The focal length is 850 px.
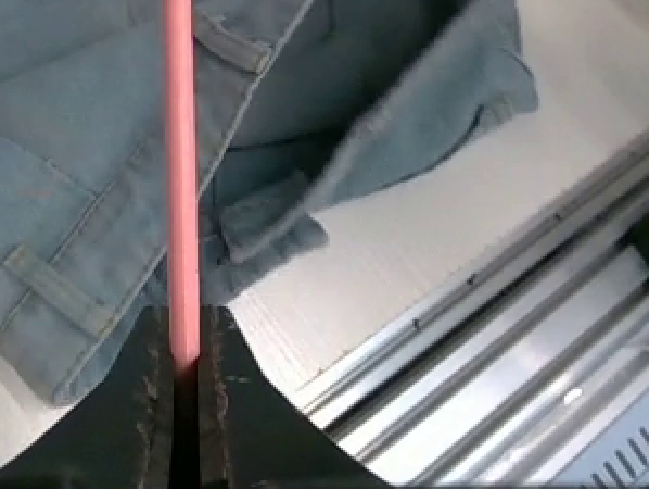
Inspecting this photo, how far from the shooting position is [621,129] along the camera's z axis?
58.8 cm

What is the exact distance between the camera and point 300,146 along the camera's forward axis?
468 millimetres

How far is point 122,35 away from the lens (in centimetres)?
44.3

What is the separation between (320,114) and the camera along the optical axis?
1.544 feet

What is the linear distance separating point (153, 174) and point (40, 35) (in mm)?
101

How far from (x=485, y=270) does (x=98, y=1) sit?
0.894ft

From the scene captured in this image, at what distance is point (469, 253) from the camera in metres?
0.514

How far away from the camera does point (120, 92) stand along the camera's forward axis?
43.3 cm

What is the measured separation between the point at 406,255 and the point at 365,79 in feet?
0.337

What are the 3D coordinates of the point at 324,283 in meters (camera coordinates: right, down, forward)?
(-0.002, 0.021, 0.468)

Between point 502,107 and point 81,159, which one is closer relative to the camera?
point 81,159

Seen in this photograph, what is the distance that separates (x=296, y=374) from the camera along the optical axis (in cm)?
45.0

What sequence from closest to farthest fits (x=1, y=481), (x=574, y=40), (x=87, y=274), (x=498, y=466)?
1. (x=1, y=481)
2. (x=87, y=274)
3. (x=498, y=466)
4. (x=574, y=40)

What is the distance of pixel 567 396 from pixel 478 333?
0.064 meters

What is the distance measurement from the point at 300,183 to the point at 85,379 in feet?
0.498

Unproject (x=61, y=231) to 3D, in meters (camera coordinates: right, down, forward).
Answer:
(-0.130, -0.007, 0.404)

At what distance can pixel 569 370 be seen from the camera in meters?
0.522

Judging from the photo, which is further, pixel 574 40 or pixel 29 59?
pixel 574 40

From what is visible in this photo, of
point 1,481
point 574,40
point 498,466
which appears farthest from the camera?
point 574,40

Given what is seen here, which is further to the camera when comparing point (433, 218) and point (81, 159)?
point (433, 218)

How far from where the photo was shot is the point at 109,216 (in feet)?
1.323

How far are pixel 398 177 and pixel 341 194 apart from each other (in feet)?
0.130

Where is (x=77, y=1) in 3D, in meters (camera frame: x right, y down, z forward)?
(-0.136, -0.134, 0.443)
